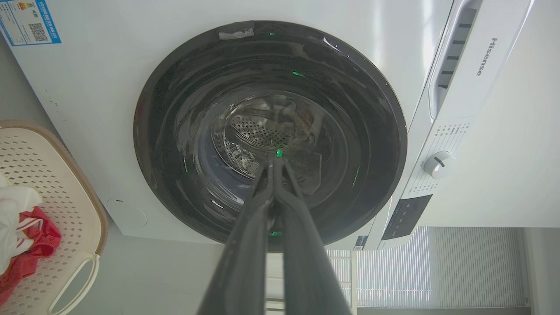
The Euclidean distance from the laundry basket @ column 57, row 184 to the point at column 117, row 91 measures 20 centimetres.
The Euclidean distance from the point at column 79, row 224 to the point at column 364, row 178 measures 58 centimetres.
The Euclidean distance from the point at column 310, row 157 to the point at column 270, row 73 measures 21 centimetres.
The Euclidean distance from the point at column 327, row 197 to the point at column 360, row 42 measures 31 centimetres.
